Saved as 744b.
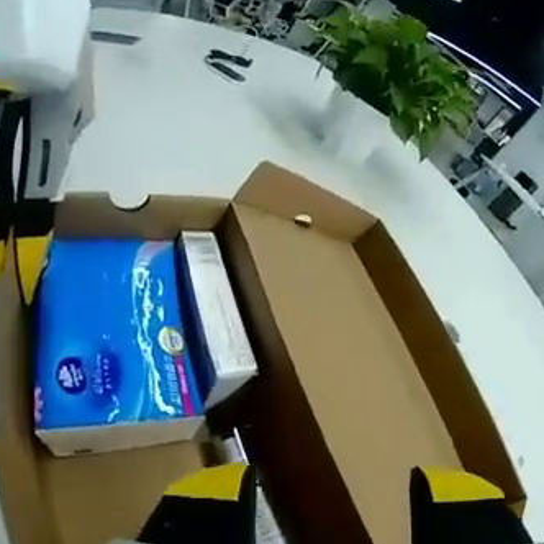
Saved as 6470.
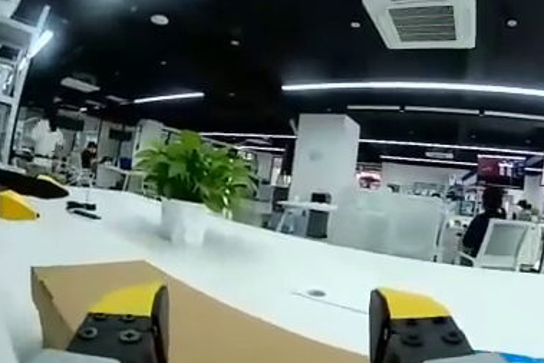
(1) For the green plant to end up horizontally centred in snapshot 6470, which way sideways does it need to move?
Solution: right
